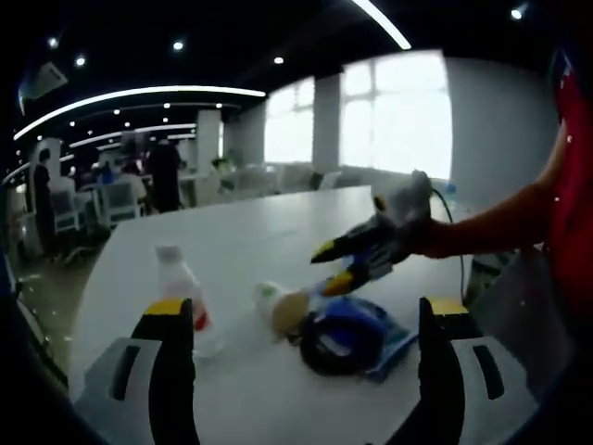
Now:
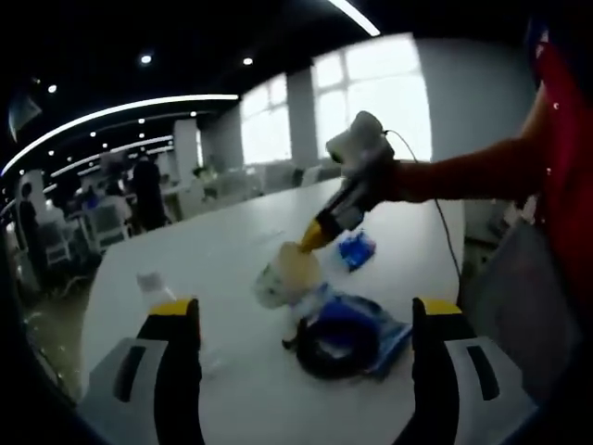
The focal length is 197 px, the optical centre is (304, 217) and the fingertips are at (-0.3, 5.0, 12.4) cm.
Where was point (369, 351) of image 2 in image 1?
[371, 353]
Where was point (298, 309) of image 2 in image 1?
[306, 305]
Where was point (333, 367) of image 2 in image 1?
[334, 365]
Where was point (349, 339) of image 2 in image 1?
[354, 339]
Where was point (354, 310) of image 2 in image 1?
[360, 312]
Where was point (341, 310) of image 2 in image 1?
[348, 310]
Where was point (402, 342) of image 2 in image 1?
[405, 348]
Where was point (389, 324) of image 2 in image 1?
[394, 329]
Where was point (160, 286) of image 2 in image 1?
[179, 260]
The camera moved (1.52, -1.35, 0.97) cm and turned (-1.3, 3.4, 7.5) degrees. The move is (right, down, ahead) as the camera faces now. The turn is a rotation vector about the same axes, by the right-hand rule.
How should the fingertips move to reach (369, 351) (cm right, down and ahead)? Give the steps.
Match in image 1: (371, 353)
Lens distortion: too large to triangulate
Estimated depth ≈ 21.5 cm
Right of the camera ≈ 8.9 cm
Down from the camera ≈ 18.6 cm
Offset = (right, down, depth) - fingertips = (8.9, 18.6, 21.5) - (-0.3, 5.0, 12.4) = (9.2, 13.6, 9.1) cm
Between the fingers? no
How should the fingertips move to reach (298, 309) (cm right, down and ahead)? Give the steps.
Match in image 1: (306, 305)
Lens distortion: too large to triangulate
Estimated depth ≈ 31.6 cm
Right of the camera ≈ -1.0 cm
Down from the camera ≈ 15.9 cm
Offset = (right, down, depth) - fingertips = (-1.0, 15.9, 31.6) - (-0.3, 5.0, 12.4) = (-0.7, 10.9, 19.2) cm
Between the fingers? no
